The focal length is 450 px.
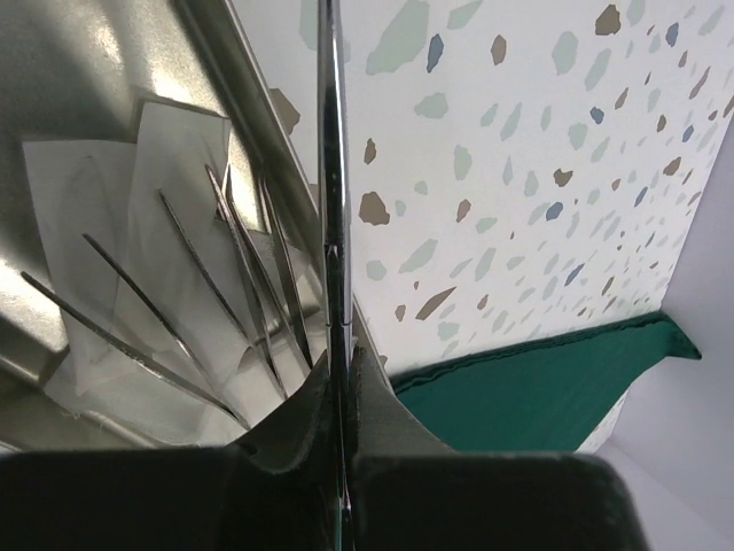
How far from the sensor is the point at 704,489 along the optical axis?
0.778m

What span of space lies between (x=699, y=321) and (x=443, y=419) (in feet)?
1.360

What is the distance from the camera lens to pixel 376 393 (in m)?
0.102

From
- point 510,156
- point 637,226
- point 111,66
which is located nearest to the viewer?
point 111,66

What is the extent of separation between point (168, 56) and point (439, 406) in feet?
0.815

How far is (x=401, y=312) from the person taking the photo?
21.5cm

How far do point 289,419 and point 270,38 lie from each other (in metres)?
0.093

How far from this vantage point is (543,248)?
270 mm

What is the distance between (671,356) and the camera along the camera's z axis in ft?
1.984

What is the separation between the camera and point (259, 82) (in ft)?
0.383

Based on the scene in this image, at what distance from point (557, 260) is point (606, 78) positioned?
115 mm

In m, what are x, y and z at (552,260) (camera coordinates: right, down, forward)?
(0.114, -0.012, 0.286)

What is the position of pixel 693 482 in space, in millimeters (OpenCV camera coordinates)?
(576, 367, 798)

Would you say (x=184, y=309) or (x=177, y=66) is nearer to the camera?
(x=177, y=66)

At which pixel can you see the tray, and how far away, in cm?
(70,69), 9.2 cm

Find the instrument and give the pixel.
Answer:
(333, 172)

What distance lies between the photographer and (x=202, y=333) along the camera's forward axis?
0.144m

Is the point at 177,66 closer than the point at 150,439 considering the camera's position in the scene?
Yes

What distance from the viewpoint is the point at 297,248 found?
15.3 centimetres
